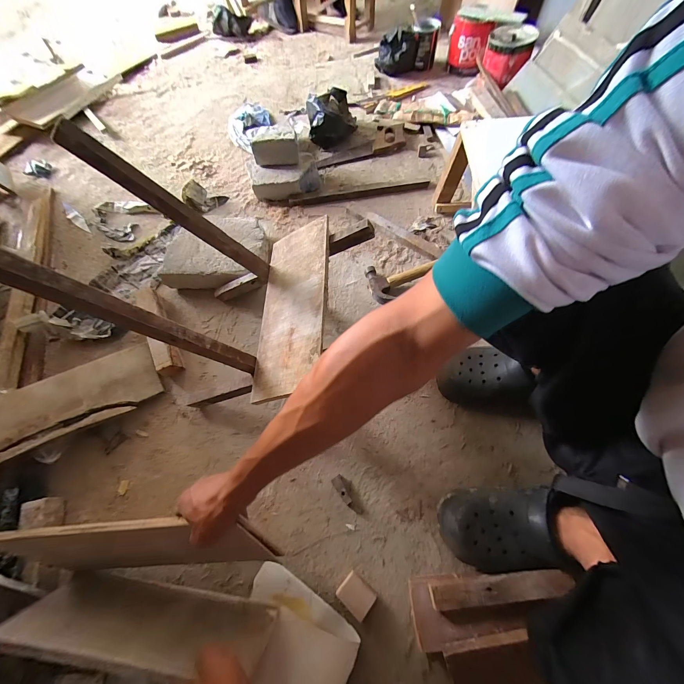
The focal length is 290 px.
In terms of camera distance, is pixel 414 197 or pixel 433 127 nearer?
pixel 414 197

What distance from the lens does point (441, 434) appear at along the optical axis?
0.60m

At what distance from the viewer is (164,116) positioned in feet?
3.66

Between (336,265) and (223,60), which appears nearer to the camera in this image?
(336,265)

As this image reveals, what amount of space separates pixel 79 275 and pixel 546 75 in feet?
4.99

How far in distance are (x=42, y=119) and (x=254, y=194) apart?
921 millimetres

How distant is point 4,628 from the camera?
39.1 cm

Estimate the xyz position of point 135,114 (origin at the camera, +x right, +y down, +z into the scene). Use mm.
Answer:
(-805, -888, 1139)

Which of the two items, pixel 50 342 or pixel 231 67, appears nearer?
pixel 50 342

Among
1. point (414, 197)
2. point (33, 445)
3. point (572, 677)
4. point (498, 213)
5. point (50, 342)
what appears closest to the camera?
point (498, 213)

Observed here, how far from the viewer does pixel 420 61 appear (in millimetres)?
1249

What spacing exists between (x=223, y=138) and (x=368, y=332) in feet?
3.75

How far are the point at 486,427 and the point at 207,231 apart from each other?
0.65 metres

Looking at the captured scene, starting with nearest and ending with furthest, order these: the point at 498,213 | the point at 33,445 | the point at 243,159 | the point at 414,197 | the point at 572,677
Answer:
1. the point at 498,213
2. the point at 572,677
3. the point at 33,445
4. the point at 414,197
5. the point at 243,159

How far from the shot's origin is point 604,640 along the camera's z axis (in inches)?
10.68

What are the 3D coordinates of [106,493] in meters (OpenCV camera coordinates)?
(-0.469, 0.302, 0.581)

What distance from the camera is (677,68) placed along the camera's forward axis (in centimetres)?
13.5

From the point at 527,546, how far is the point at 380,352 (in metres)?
0.44

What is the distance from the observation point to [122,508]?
22.01 inches

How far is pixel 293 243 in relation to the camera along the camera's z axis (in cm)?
59.2

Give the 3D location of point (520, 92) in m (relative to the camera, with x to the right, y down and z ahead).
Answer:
(0.594, -0.831, 0.974)

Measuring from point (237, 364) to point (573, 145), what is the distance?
48.8 centimetres

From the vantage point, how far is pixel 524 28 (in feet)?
3.36
